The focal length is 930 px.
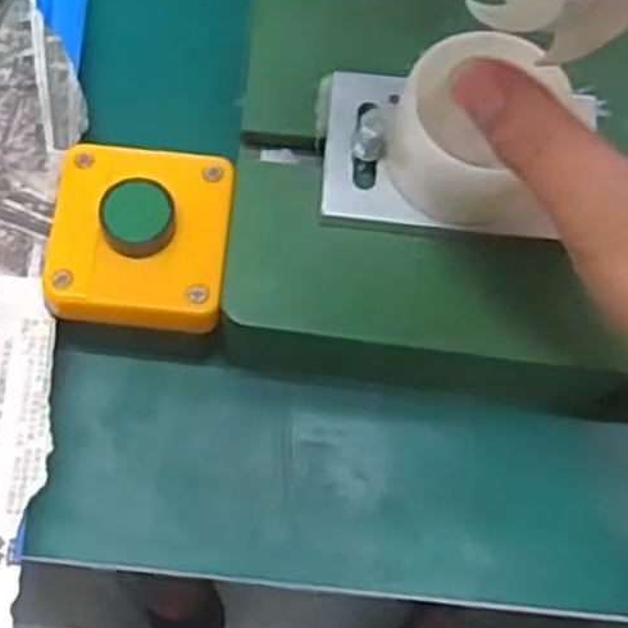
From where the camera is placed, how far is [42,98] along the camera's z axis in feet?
1.267

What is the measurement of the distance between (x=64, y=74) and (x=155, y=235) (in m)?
0.099

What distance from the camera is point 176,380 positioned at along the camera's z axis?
1.281 ft

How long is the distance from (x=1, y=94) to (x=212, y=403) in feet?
0.531

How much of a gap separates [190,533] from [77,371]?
0.082 metres

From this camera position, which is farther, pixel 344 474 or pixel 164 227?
pixel 344 474

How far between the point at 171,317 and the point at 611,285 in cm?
15.6

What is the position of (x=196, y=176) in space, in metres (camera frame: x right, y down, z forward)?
(-0.046, -0.054, 0.364)

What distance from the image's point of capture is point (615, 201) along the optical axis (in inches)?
10.19

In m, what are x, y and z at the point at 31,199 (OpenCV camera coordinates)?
(-0.116, -0.047, 0.373)

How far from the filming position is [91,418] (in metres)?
0.380

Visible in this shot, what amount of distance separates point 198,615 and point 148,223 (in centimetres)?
73.3

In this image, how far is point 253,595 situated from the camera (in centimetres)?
112.5

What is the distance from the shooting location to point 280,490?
38.4 cm

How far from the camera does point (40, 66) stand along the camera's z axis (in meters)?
0.392

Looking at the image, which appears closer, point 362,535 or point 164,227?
point 164,227

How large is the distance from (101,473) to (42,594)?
0.243 m

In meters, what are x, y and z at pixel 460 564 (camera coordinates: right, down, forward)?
(0.057, 0.100, 0.383)

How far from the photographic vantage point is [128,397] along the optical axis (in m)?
0.385

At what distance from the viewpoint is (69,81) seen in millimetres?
391
